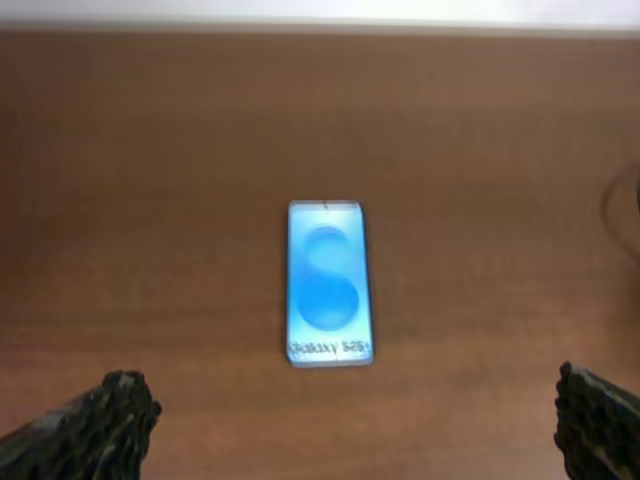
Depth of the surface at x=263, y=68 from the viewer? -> 0.519 metres
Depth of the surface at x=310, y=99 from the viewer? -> 0.501 metres
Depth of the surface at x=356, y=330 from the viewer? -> 0.375 metres
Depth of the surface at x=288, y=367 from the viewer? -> 0.368 metres
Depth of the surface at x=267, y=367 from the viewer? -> 0.368 metres
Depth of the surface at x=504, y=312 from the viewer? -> 0.393 metres
